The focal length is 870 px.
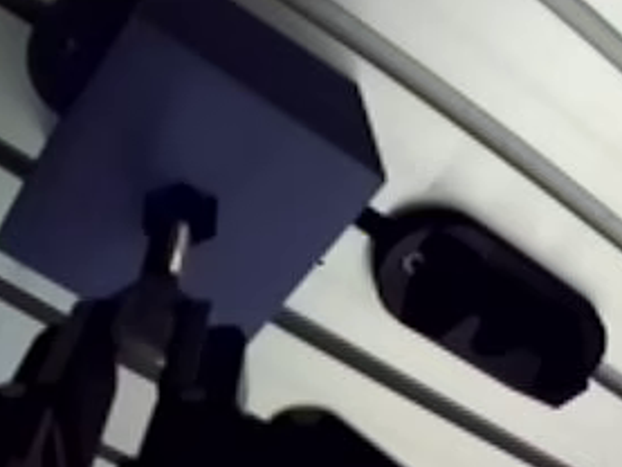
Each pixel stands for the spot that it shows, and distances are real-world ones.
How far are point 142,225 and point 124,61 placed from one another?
43 mm

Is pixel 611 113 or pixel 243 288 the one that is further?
pixel 611 113

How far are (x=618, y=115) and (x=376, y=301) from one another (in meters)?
0.111

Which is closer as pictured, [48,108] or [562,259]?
[48,108]

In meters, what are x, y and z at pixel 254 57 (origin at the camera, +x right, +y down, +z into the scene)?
(-0.015, -0.047, 0.224)

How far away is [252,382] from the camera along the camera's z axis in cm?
33.2

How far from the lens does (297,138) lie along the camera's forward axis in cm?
20.7

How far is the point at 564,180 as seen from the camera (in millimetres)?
303

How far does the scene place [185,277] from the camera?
0.223 meters

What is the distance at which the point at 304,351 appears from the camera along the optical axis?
1.069 ft

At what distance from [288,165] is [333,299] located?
113 millimetres

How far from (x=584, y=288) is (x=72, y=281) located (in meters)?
0.193

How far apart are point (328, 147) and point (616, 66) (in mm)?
126

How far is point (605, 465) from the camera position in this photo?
0.368 meters

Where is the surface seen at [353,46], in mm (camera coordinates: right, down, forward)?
(14, -61, 276)

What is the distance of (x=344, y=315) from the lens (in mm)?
318

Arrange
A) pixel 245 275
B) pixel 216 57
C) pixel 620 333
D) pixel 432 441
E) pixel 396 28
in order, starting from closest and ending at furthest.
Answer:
pixel 216 57 < pixel 245 275 < pixel 396 28 < pixel 620 333 < pixel 432 441

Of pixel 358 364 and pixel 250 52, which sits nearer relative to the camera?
pixel 250 52

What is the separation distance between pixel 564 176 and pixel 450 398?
0.343 feet

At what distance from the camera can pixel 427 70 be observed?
281 mm

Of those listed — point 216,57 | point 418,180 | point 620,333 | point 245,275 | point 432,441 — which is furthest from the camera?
point 432,441

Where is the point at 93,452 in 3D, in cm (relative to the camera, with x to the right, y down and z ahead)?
(-4.1, 4.1, 15.5)

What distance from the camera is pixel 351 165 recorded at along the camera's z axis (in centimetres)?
21.1
